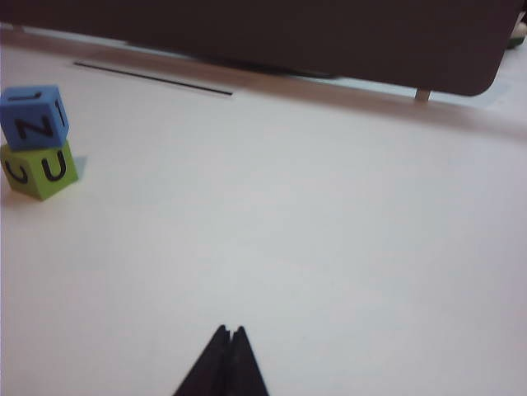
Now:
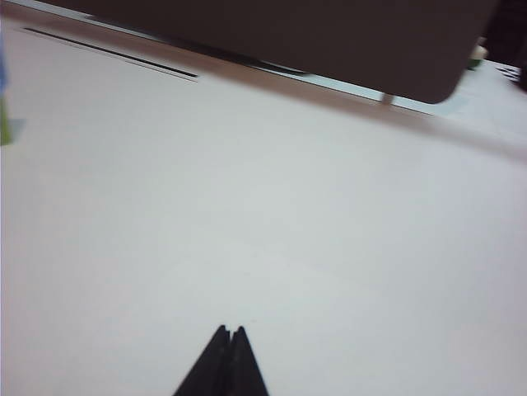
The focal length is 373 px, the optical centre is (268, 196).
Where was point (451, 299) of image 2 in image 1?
[493, 306]
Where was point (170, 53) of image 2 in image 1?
[205, 72]
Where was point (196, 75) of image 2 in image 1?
[230, 93]
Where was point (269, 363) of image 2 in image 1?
[318, 376]
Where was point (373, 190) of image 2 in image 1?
[411, 197]
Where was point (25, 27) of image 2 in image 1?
[75, 62]
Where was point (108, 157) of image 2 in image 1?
[160, 186]
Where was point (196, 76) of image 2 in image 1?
[230, 93]
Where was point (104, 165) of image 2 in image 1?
[158, 194]
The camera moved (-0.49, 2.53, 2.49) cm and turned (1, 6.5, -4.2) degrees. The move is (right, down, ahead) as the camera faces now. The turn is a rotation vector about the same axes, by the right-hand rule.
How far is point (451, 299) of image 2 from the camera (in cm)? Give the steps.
Same point in image 1: (493, 306)
Lens distortion: small
Without the rotation = (493, 306) rotated by (-1, -6.5, 4.2) degrees = (432, 320)
Parallax in y = 320 - 299 = 21 px
Pixels from centre = 320 - 196 = 124 px
Depth = (focal length * move down - pixels from centre * move ahead) / parallax = (373 * 2.53 - 124 * 2.49) / 21 = (943.69 - 308.76) / 21 = 634.93 / 21 = 30.2 cm
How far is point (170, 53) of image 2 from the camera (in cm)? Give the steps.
Same point in image 1: (205, 72)
Lens distortion: small
Without the rotation = (205, 72) rotated by (-1, -6.5, 4.2) degrees = (170, 70)
Parallax in y = 70 - 53 = 17 px
Pixels from centre = 70 - 196 = -126 px
Depth = (focal length * move down - pixels from centre * move ahead) / parallax = (373 * 2.53 - (-126) * 2.49) / 17 = (943.69 - (-313.74)) / 17 = 1257.43 / 17 = 74.0 cm
